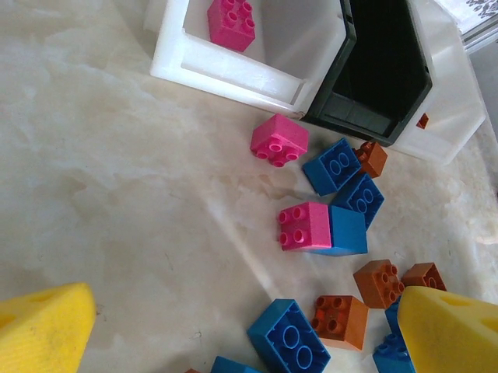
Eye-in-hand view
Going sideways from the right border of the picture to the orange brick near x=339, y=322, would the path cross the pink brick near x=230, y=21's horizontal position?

no

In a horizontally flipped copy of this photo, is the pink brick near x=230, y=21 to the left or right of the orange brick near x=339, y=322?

right

